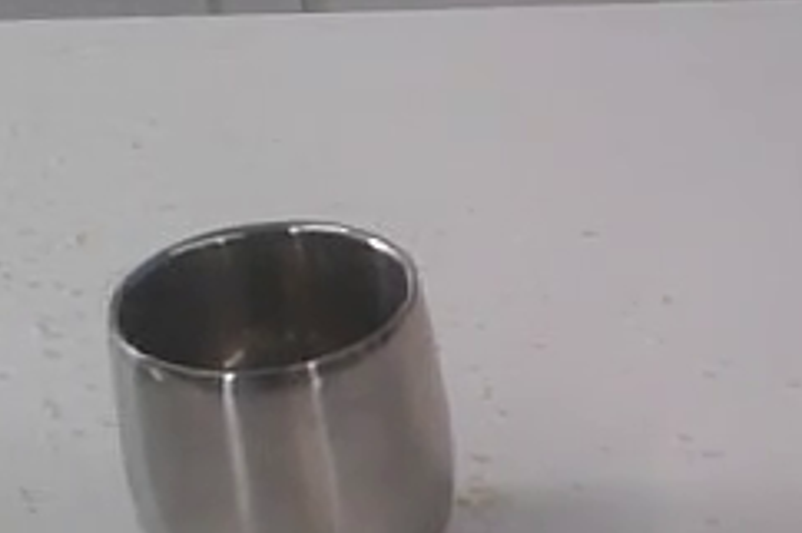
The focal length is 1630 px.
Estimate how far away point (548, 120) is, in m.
0.619
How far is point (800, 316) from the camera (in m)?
0.495
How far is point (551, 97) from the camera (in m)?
0.635
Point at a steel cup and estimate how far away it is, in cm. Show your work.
Pixel: (280, 428)
Edges: (124, 450), (446, 405)
Size in the image = √((446 - 124)² + (450 - 405)²) = 325 px
Real size ≈ 7.4 cm
Depth = focal length · real size / size in the image = 1630 · 7.4 / 325 = 37.1 cm
